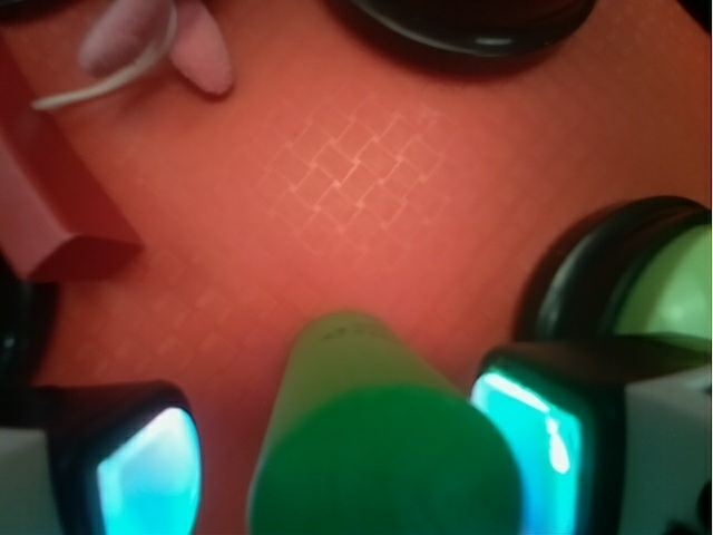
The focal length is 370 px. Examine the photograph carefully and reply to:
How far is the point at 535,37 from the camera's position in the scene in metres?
0.095

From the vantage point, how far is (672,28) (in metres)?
0.106

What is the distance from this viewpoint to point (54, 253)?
69 millimetres

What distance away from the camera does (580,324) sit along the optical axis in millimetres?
83

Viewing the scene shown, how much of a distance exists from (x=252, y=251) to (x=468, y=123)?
7.1 cm

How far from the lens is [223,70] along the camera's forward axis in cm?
9.4

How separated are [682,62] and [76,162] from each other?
190 mm

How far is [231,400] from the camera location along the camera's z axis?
0.099 meters

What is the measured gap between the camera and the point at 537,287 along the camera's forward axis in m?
0.098

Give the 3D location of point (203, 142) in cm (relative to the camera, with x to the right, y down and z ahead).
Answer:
(-3.7, -3.6, 10.0)

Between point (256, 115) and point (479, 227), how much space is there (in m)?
0.069

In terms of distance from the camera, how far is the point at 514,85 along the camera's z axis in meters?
0.104

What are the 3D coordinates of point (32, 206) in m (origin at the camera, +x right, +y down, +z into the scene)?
(-0.061, -0.013, 0.069)

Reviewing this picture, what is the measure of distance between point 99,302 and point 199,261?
0.030m

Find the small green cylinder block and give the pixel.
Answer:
(373, 446)
